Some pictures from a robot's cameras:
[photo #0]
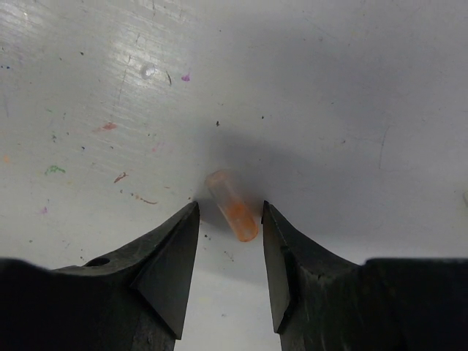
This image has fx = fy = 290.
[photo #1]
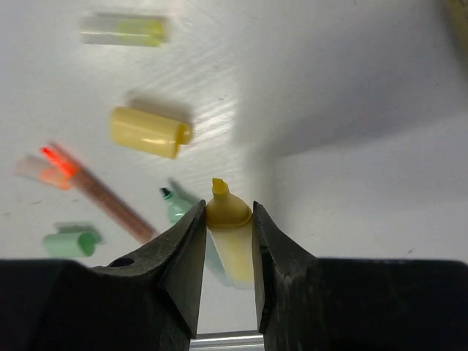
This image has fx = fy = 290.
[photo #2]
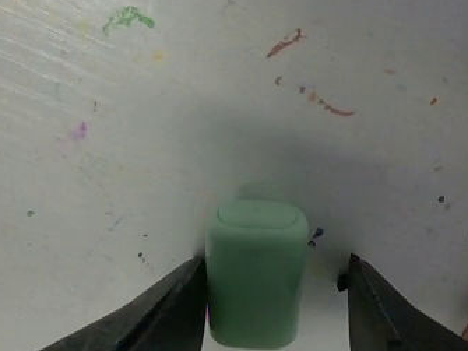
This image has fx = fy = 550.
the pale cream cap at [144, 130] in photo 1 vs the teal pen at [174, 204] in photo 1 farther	the teal pen
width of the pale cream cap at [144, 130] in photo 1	0.8 in
